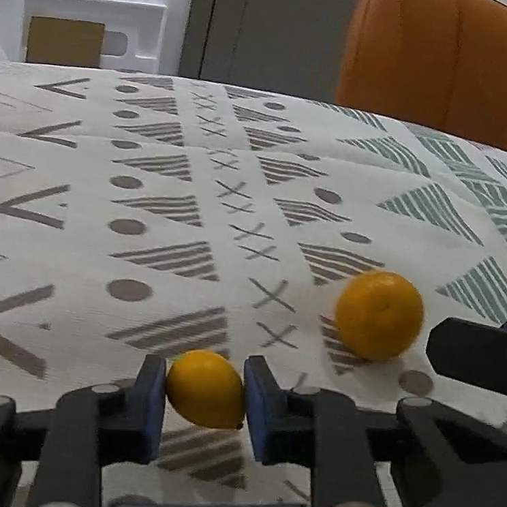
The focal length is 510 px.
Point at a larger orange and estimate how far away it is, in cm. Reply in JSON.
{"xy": [381, 310], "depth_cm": 19.8}
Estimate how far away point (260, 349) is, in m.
0.207
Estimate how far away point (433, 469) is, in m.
0.070
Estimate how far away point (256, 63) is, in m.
1.594
